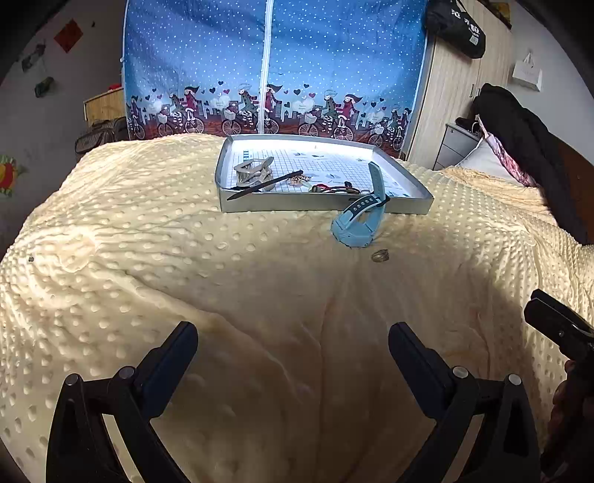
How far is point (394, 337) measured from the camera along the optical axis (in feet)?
0.321

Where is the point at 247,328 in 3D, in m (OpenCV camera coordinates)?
(-0.028, 0.043, 0.135)

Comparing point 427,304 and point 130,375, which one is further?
point 427,304

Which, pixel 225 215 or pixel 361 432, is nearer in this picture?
pixel 361 432

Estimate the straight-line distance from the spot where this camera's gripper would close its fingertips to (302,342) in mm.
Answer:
18

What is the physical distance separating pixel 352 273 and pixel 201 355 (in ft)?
0.516

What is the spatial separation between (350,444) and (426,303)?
157 mm

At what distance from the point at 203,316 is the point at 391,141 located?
128.3 cm

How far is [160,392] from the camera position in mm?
62

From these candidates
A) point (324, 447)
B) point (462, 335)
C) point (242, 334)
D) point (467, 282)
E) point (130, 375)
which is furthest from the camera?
point (467, 282)

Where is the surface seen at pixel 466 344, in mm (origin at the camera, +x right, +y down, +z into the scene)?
(163, 80, 158)

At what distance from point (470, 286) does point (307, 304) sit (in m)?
0.219

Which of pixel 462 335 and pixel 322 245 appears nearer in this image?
pixel 462 335

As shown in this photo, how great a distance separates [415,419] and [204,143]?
58.2 cm

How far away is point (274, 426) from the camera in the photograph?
3.65 inches

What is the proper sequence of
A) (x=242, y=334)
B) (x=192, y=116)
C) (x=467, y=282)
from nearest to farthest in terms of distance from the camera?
(x=242, y=334) → (x=467, y=282) → (x=192, y=116)

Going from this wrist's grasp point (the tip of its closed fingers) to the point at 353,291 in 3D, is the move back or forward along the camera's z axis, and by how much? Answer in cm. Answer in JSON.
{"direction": "forward", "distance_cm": 6.3}

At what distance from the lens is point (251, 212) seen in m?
0.283

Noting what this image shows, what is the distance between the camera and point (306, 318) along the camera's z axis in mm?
155

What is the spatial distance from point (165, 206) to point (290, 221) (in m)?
0.164

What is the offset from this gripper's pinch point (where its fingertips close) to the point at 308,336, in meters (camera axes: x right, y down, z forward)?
(0.010, 0.014, 0.010)

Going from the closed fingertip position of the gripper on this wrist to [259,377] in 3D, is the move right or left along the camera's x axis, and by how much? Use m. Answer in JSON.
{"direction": "left", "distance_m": 0.018}

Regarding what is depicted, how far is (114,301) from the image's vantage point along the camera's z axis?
0.139m

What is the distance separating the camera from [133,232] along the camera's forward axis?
20.8 cm

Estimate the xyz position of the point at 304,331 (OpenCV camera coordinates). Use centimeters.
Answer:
(0.7, 4.7, 14.2)

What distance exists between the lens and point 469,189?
41.6 centimetres

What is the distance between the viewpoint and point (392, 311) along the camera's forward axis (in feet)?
0.601
